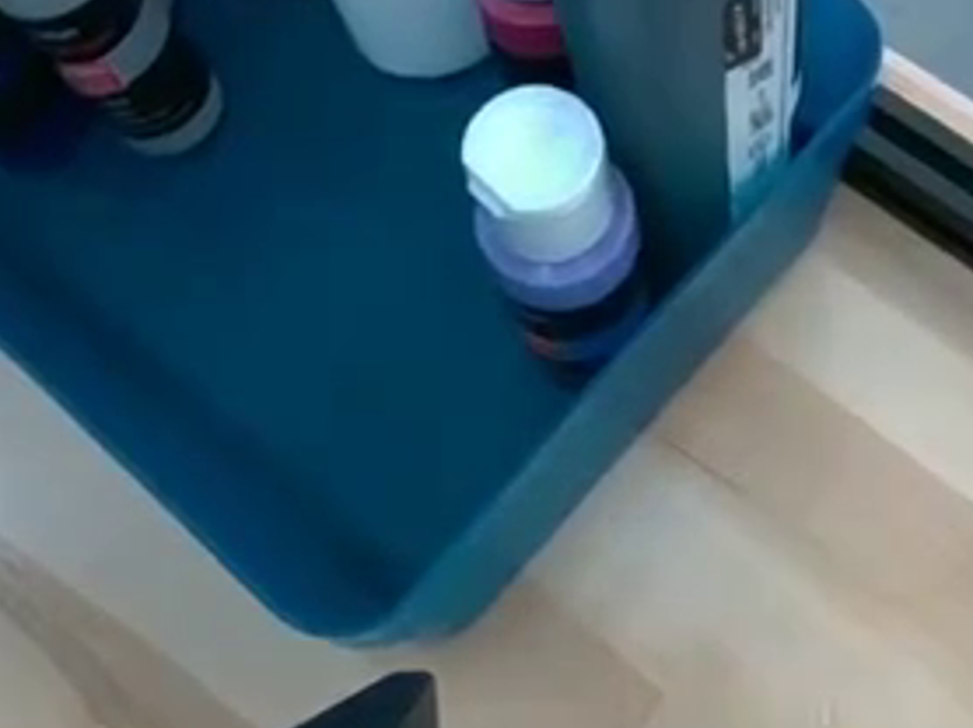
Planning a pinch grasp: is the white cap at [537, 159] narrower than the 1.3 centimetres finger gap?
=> no
